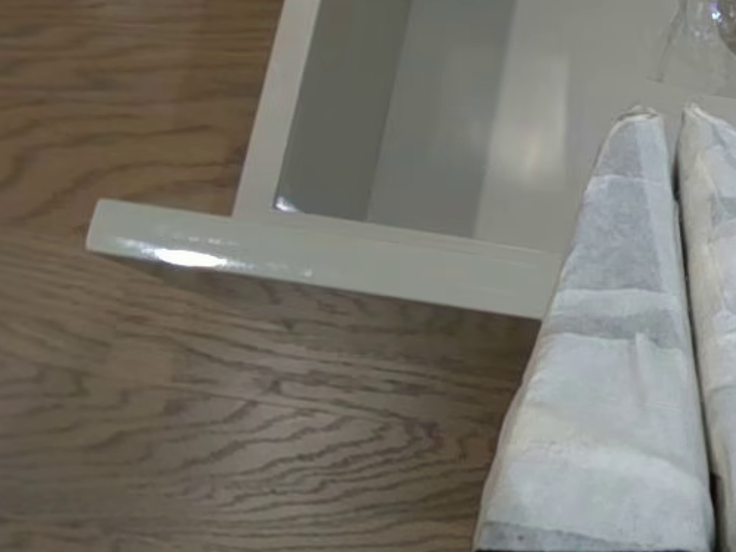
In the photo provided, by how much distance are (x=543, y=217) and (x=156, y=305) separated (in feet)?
1.823

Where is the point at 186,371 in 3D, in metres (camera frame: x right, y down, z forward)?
(-0.165, 0.089, 0.993)

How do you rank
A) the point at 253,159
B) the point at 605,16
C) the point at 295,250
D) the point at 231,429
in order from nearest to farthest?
the point at 295,250
the point at 253,159
the point at 605,16
the point at 231,429

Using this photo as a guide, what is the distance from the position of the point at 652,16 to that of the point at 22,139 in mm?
736

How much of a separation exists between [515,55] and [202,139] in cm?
53.6

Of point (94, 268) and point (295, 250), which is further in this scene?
point (94, 268)

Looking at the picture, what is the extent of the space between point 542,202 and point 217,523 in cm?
54.2

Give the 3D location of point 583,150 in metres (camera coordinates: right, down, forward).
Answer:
(0.124, -0.072, 0.545)

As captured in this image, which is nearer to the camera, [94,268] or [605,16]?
[605,16]

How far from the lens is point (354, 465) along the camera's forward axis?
0.940m

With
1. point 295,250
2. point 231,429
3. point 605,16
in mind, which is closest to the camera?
point 295,250

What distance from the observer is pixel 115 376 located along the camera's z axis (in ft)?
3.305

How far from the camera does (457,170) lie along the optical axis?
1.841ft

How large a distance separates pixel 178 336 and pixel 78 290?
0.113 metres

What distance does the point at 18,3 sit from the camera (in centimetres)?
111.5

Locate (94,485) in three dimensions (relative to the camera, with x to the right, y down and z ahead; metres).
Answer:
(-0.243, 0.191, 0.991)

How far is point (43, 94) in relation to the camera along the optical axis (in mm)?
1086

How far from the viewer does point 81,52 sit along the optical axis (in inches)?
42.85

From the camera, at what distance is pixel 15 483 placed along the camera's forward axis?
1011 millimetres

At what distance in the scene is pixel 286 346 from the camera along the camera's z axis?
0.977 m

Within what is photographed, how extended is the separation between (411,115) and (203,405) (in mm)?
493

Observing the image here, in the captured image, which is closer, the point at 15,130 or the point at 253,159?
the point at 253,159

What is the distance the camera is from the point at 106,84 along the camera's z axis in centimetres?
107.4
